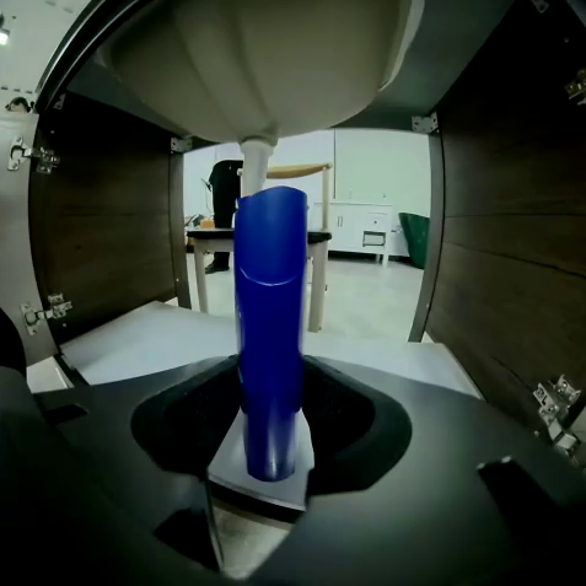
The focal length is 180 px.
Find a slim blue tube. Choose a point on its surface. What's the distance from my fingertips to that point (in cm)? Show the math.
Where the fingertips would meet: at (262, 356), depth ≈ 10.7 cm
Slim blue tube: at (269, 240), depth ≈ 7.9 cm
Forward = object depth − fingertip depth = 7.9 − 10.7 = -2.8 cm
Right of the fingertips ≈ 0.5 cm
Down from the fingertips ≈ -6.6 cm
Straight-line distance = √(forward² + right² + down²) = √((-2.8)² + 0.5² + (-6.6)²) = 7.2 cm
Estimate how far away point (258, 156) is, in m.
0.249
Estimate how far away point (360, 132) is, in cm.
222.1
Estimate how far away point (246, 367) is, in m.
0.085
